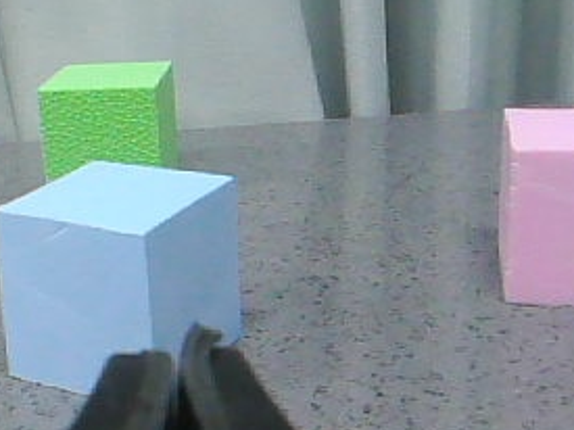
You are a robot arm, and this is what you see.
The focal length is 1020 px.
Q: Does point (303, 15) lie farther from the camera than the table at pixel (401, 414)?
A: yes
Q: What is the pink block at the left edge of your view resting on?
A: It's at the right edge, on a speckled grey surface.
Q: What's the depth to point (90, 222)? Answer in inches. Answer in a sentence.
A: Point (90, 222) sits 12.3 inches from the camera.
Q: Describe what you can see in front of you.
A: Three blocks sit on a speckled grey surface: a light blue one at the front left, a textured green one behind it, and a pink one cut off by the right edge. Pale grey, curtain-like fabric hangs in the background. The dark, blurry tips of my gripper show at the bottom.
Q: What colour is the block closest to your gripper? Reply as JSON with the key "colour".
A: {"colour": "light blue"}
